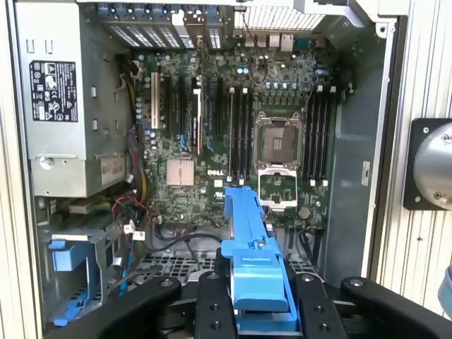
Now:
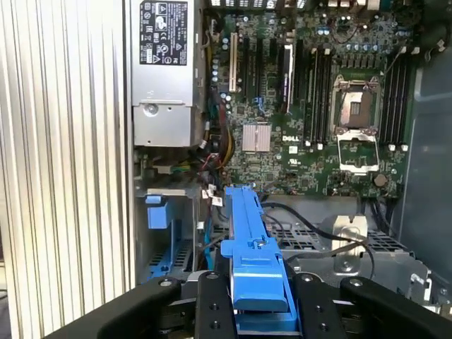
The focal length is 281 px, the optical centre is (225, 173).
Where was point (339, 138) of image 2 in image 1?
[260, 173]
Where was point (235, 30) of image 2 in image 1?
[157, 68]
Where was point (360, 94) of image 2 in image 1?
[282, 130]
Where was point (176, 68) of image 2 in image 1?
[68, 124]
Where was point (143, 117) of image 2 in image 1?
[39, 170]
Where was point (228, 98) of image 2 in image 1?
[152, 134]
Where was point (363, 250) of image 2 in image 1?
hidden
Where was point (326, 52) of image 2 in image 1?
[244, 91]
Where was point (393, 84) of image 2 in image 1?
[314, 120]
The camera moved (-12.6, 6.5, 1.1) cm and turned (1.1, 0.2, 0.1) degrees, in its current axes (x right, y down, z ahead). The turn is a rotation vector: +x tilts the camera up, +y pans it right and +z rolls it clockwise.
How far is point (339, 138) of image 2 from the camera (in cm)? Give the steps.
Match in image 1: (260, 173)
Lens distortion: small
Corrected for the turn = (260, 173) rotated by (-1.1, -0.2, -0.1) degrees = (259, 178)
Shift in x = 259 - 339 = -80 px
Pixels from centre = 259 - 225 = 34 px
Depth = (focal length * move right - pixels from centre * move ahead) / shift = (281 * (-12.6) - 34 * 1.1) / (-80) = (-3540.6 - 37.4) / (-80) = -3578 / (-80) = 44.7 cm
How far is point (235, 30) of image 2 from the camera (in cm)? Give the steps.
Match in image 1: (157, 68)
Lens distortion: small
Corrected for the turn = (157, 68) rotated by (-1.1, -0.2, -0.1) degrees = (156, 74)
Shift in x = 156 - 235 = -79 px
Pixels from centre = 156 - 225 = -69 px
Depth = (focal length * move right - pixels from centre * move ahead) / shift = (281 * (-12.6) - (-69) * 1.1) / (-79) = (-3540.6 - (-75.9)) / (-79) = -3464.7 / (-79) = 43.9 cm
